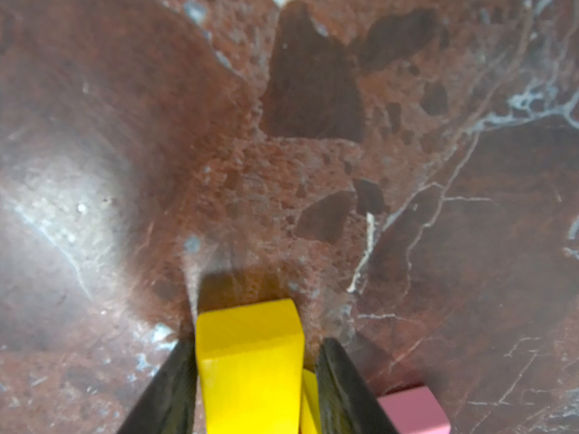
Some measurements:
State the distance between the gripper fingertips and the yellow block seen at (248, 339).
0.017 m
